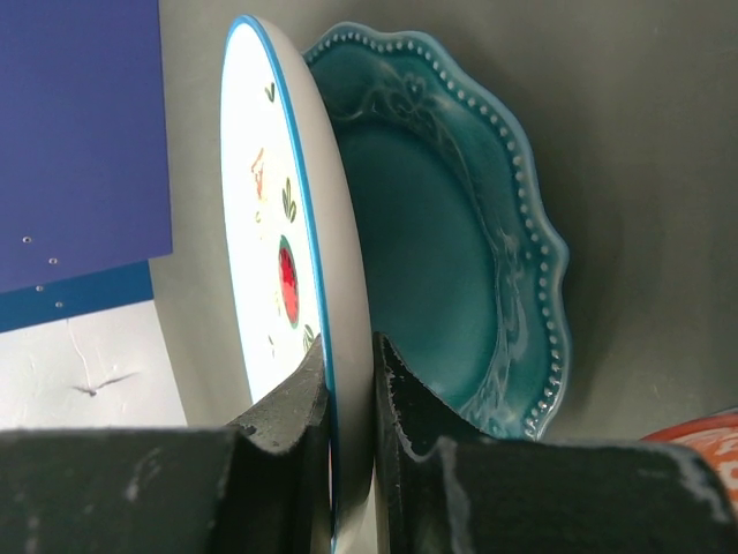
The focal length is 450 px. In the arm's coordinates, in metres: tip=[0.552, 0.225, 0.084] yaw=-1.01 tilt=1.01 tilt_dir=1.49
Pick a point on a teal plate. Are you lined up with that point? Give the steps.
Teal plate: pixel (465, 254)
Spot straight below the gripper: (454, 307)
Gap right in the picture: about 0.002 m
Gap up in the picture: about 0.022 m
Picture right, in the arm's axes = (cos(yaw), sin(yaw)) = (cos(-1.01), sin(-1.01)) = (0.532, -0.847)
Picture up, in the arm's axes = (-sin(yaw), cos(yaw)) = (0.847, 0.532)
Move = gap right * picture right + gap up * picture up = 0.002 * (0.532, -0.847) + 0.022 * (0.847, 0.532) = (0.020, 0.010) m
Target = tip + move = (0.552, 0.225) + (0.020, 0.010) = (0.572, 0.235) m
Distance to move = sqrt(0.020^2 + 0.010^2) = 0.022 m
Lined up (within 0.02 m)? 0.022 >= 0.02, so no
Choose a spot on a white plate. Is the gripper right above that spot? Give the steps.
White plate: pixel (291, 225)
Spot straight below the gripper: (454, 307)
Gap right in the picture: about -0.060 m
Gap up in the picture: about 0.027 m
Picture right, in the arm's axes = (cos(yaw), sin(yaw)) = (cos(-1.01), sin(-1.01)) = (0.532, -0.847)
Picture up, in the arm's axes = (-sin(yaw), cos(yaw)) = (0.847, 0.532)
Move = gap right * picture right + gap up * picture up = -0.060 * (0.532, -0.847) + 0.027 * (0.847, 0.532) = (-0.009, 0.065) m
Target = tip + move = (0.552, 0.225) + (-0.009, 0.065) = (0.543, 0.290) m
Distance to move = sqrt((-0.009)^2 + 0.065^2) = 0.066 m
Lined up (within 0.02 m)? 0.066 >= 0.02, so no
